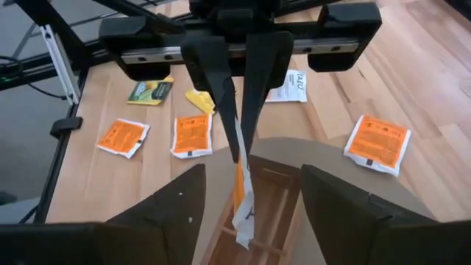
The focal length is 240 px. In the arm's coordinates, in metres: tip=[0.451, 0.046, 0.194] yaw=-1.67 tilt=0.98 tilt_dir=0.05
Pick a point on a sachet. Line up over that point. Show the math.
Sachet: at (241, 188)
Going straight down, the gripper lands at: (276, 241)
Error right in the image ≈ -0.010 m
Error up in the image ≈ 0.002 m
Image right, in the arm's axes = (cos(yaw), sin(yaw)) = (cos(-1.67), sin(-1.67)) = (-0.099, -0.995)
Image up, in the arm's axes = (-sin(yaw), cos(yaw)) = (0.995, -0.099)
Move = error right × image right + error up × image up = -0.010 × (-0.099, -0.995) + 0.002 × (0.995, -0.099) = (0.003, 0.010) m
Goal = tip + move = (0.451, 0.046) + (0.003, 0.010) = (0.454, 0.056) m
Distance to move = √(0.003² + 0.010²) = 0.010 m
Lined up to begin with (within 0.02 m)? 0.010 < 0.02, so yes
